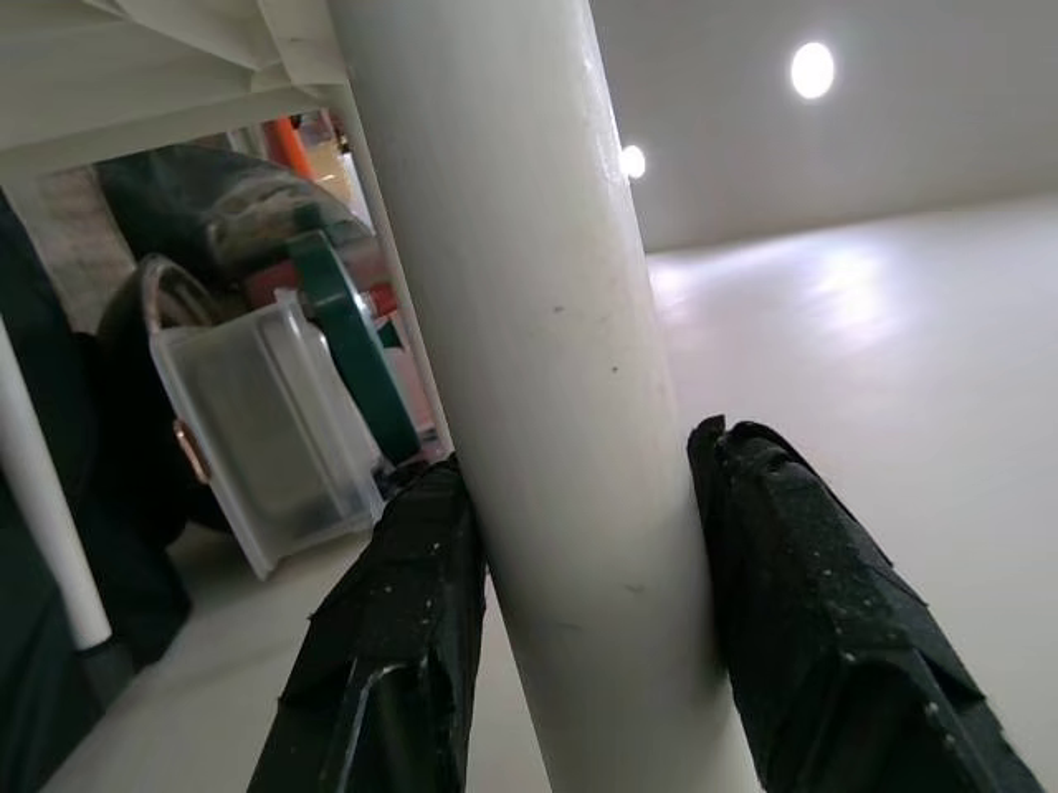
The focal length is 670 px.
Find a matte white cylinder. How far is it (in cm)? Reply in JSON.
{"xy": [483, 98], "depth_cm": 6.9}
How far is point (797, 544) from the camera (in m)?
0.066
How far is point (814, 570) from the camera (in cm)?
6.3
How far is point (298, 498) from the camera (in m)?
0.809
